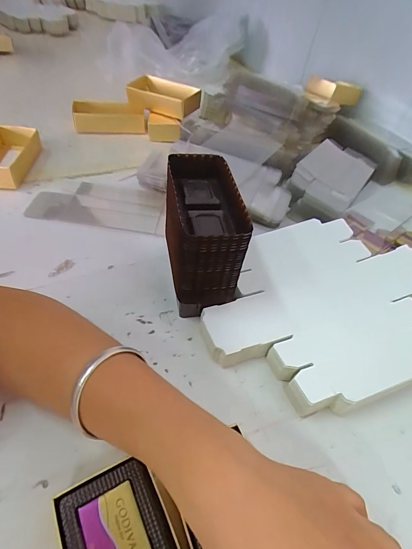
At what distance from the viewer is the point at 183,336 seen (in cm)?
31.0

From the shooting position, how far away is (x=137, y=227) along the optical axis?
15.83 inches

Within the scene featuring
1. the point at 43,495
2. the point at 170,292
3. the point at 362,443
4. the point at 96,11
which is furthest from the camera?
the point at 96,11

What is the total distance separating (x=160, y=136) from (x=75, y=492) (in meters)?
0.516

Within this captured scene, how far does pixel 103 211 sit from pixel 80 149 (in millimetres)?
178

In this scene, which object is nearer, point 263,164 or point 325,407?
point 325,407

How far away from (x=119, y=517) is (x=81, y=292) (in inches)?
8.18

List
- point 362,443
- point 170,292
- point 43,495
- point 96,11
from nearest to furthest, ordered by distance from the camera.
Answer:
point 43,495 → point 362,443 → point 170,292 → point 96,11

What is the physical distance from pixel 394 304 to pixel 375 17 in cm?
95.0

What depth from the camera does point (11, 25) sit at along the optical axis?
0.940m

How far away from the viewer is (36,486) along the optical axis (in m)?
0.219

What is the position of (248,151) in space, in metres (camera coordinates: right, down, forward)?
(0.061, -0.179, 0.473)

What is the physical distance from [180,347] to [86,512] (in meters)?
0.142

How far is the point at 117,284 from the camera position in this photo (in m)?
0.349

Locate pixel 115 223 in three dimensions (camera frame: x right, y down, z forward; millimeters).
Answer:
(-114, -64, 408)

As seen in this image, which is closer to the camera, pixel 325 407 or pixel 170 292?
pixel 325 407

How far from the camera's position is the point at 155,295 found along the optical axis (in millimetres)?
338

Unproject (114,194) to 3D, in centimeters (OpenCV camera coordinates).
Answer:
(-12.5, -11.0, 44.3)

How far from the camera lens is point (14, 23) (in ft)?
3.073

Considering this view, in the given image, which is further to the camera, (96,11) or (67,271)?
(96,11)

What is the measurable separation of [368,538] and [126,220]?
14.44 inches

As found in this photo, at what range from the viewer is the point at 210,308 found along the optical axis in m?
0.309

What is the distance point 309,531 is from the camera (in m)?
0.144
